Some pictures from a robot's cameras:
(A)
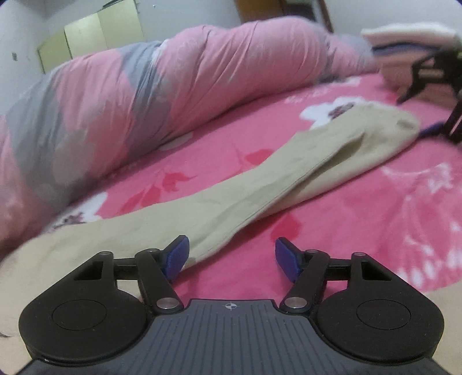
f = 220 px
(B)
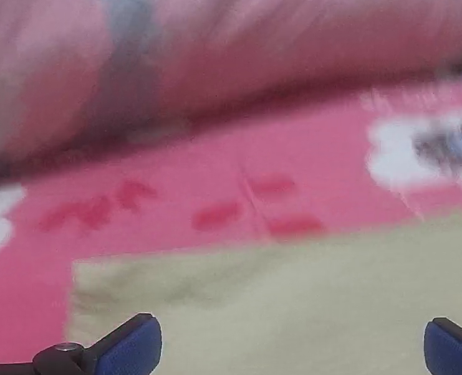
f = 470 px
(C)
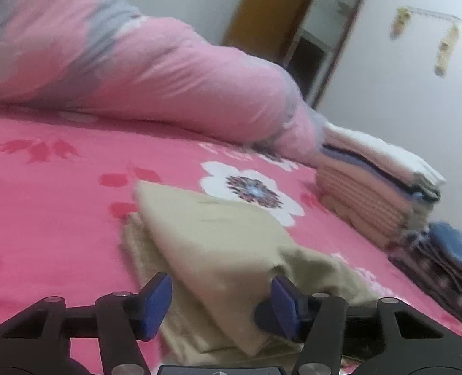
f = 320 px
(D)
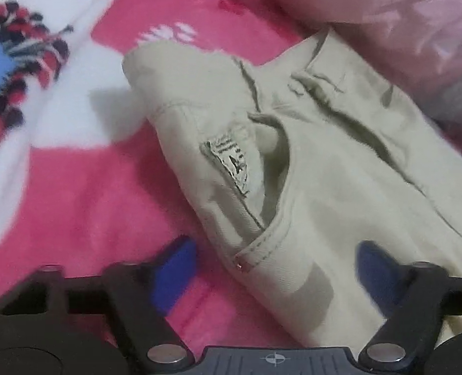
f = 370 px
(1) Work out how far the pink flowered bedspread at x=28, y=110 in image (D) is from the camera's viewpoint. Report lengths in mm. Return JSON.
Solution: {"result_mm": 148}
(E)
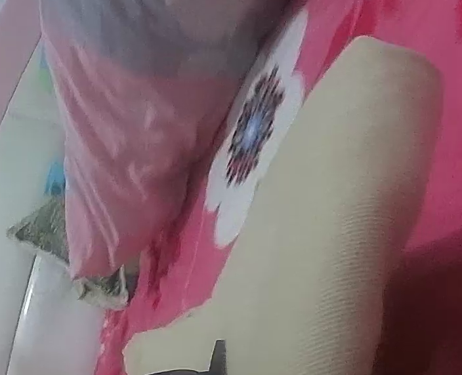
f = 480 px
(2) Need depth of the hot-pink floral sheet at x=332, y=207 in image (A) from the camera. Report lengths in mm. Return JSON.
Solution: {"result_mm": 185}
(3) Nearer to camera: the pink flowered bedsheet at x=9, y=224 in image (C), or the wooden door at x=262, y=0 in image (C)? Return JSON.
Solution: {"result": "pink flowered bedsheet"}
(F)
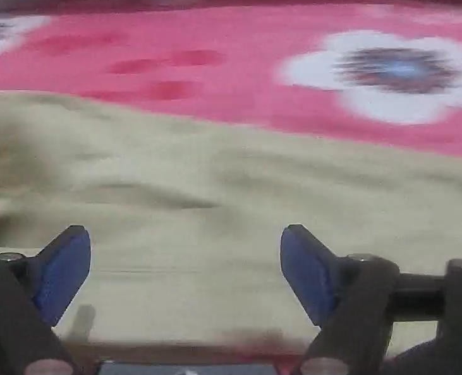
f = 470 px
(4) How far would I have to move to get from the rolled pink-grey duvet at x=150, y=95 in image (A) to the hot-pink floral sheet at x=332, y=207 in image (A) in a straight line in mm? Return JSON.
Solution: {"result_mm": 388}
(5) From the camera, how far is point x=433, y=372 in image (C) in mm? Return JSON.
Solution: {"result_mm": 51}
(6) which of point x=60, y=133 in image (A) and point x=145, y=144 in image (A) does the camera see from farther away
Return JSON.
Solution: {"result": "point x=145, y=144 in image (A)"}
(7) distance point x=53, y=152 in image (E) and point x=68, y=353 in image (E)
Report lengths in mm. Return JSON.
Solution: {"result_mm": 473}
